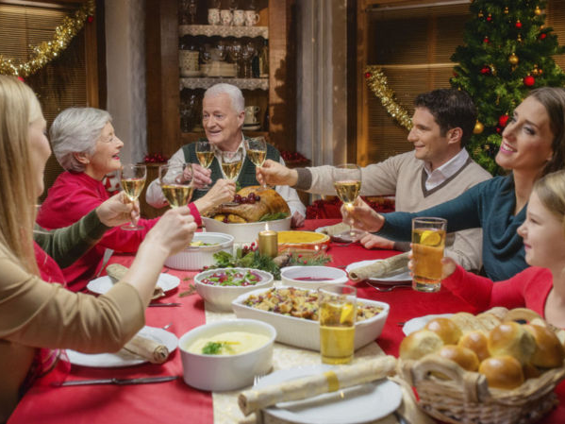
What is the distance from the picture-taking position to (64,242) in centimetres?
197

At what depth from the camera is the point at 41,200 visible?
17.8ft

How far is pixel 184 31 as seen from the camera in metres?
5.44

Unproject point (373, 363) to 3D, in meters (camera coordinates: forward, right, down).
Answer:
(1.13, 0.17, 0.28)

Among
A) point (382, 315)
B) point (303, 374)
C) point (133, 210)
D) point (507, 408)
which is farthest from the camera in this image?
point (133, 210)

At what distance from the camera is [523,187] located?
210 centimetres

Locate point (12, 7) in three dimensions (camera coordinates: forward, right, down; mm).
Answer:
(5093, -2350, -1784)

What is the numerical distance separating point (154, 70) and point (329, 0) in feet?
5.59

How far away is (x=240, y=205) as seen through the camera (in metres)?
2.74

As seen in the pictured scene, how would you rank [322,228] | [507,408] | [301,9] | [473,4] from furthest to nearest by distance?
1. [301,9]
2. [473,4]
3. [322,228]
4. [507,408]

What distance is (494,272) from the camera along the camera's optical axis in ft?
7.15

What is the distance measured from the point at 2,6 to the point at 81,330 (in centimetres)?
488

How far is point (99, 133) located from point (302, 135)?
348 cm

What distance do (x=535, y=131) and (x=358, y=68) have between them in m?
3.75

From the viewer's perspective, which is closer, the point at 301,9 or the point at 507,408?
the point at 507,408

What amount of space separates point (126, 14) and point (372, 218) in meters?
4.02

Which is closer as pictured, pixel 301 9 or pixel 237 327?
pixel 237 327

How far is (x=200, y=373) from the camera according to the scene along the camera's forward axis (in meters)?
1.17

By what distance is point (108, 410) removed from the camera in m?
1.10

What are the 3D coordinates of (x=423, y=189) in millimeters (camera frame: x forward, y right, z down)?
(3028, 701, -113)

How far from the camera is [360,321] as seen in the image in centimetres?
136

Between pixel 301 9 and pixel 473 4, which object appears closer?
pixel 473 4

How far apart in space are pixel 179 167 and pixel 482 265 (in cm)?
148
